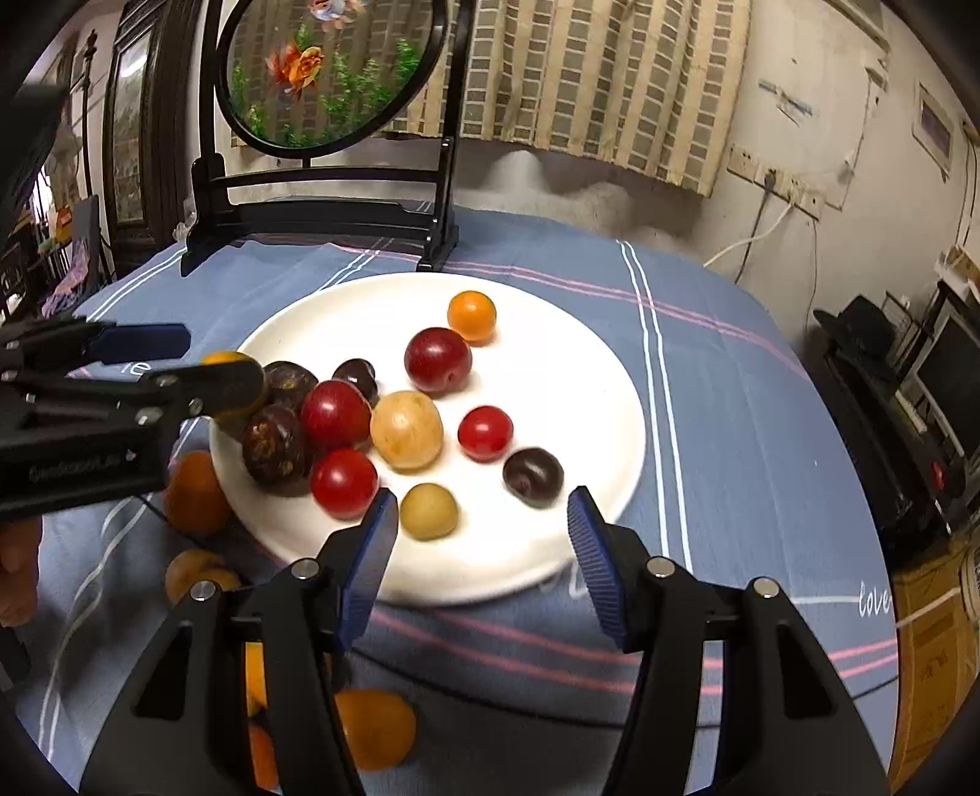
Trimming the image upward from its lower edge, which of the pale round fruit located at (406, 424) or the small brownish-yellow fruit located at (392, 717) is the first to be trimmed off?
The small brownish-yellow fruit

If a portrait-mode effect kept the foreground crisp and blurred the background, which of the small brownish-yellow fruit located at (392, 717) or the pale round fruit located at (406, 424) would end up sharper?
The small brownish-yellow fruit

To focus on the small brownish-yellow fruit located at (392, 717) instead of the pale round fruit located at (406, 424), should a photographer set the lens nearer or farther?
Nearer

